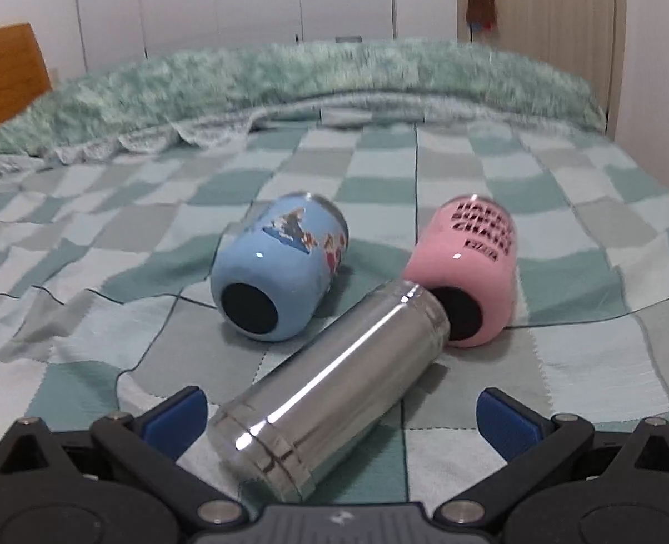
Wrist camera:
Q: What's the distance from my viewpoint to the blue cup?
A: Roughly 27.1 centimetres.
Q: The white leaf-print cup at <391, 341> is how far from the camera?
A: White leaf-print cup not found.
Q: If you measured straight from pixel <573, 29> to the steel cup at <331, 392> with a ruler, what would you get?
A: Roughly 220.7 centimetres.
Q: I wonder if pixel <515, 71> is further away from the camera than pixel <96, 334>. (Y/N)
A: Y.
